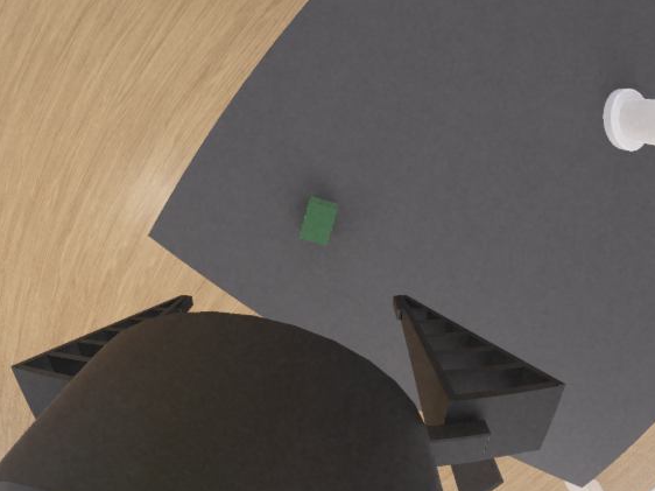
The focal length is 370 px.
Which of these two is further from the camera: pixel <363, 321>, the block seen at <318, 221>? pixel <363, 321>
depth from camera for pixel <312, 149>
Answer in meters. 0.425 meters
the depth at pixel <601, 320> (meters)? 0.504 meters
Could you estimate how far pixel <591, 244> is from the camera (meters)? 0.460 meters
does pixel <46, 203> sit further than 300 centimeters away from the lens no
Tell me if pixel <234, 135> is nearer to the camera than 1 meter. yes
